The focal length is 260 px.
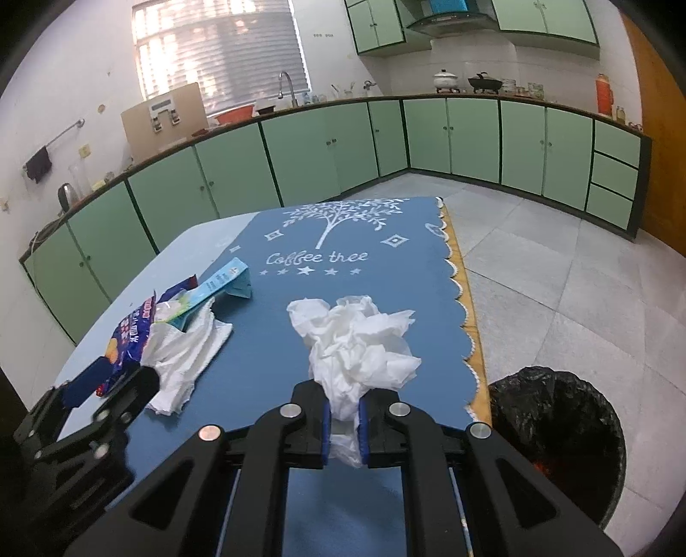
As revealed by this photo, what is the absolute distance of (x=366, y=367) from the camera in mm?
92

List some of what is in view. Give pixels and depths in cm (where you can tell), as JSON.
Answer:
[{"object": "blue tablecloth", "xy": [343, 258], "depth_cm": 30.1}, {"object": "crumpled white tissue", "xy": [356, 338], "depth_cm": 10.3}, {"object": "black bag", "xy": [562, 428]}]

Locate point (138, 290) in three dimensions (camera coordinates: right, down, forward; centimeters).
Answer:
(-35.9, -0.2, 35.9)

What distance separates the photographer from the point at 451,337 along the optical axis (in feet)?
0.628

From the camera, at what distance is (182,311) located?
22.7 cm

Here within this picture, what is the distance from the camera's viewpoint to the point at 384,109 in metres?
1.865

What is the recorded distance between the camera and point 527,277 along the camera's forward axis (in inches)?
36.98

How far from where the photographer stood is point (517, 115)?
123.6cm

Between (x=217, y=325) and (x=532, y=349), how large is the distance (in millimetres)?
879

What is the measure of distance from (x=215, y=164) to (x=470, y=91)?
2.222m

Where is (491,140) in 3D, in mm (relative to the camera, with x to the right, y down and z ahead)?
(1132, -1155, 1528)

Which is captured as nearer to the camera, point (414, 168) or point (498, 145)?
point (498, 145)

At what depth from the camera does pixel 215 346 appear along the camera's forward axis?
0.214 meters

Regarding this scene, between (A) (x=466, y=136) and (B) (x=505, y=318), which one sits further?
(A) (x=466, y=136)

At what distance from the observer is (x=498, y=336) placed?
756mm

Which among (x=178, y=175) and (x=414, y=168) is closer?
(x=178, y=175)

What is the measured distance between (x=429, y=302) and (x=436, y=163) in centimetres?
231.5

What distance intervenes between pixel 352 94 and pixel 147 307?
277.0cm
